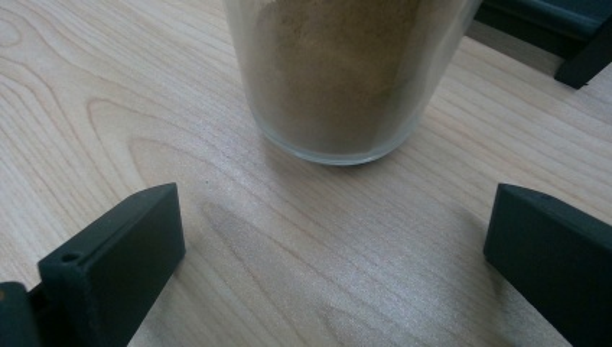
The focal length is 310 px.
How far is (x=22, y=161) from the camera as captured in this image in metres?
0.076

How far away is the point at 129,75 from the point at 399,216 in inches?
3.27

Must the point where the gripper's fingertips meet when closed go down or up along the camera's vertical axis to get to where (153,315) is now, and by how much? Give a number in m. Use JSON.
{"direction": "down", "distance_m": 0.021}

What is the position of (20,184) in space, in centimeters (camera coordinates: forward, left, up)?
(7.4, 6.7, -0.3)

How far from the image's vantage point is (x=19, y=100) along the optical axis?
0.085 m

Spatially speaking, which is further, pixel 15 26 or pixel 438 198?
pixel 15 26

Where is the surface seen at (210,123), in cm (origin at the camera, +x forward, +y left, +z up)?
(8.2, 2.5, 1.3)

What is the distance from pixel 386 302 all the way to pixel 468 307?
0.016 m

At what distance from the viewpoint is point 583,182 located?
0.240 ft

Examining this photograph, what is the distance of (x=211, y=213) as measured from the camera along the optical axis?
70mm

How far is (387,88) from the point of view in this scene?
0.050 meters

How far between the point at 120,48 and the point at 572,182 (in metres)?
0.128

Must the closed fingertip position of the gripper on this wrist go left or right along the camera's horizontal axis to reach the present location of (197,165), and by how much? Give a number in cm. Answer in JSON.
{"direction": "left", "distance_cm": 3.5}

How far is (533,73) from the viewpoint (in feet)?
0.290

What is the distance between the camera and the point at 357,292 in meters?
0.062

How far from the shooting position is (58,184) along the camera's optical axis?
7.3cm

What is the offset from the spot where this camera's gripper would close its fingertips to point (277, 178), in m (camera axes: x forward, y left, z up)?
(-0.038, 0.015, 0.005)

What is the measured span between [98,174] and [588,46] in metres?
0.124

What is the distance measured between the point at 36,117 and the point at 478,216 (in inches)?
4.45

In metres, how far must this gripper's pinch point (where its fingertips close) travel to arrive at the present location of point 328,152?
0.046

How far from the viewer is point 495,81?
0.087 meters

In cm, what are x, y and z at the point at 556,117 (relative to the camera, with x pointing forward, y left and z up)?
(8.1, -6.6, 1.4)

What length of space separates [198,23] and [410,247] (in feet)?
0.300

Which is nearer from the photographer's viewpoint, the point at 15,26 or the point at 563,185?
the point at 563,185
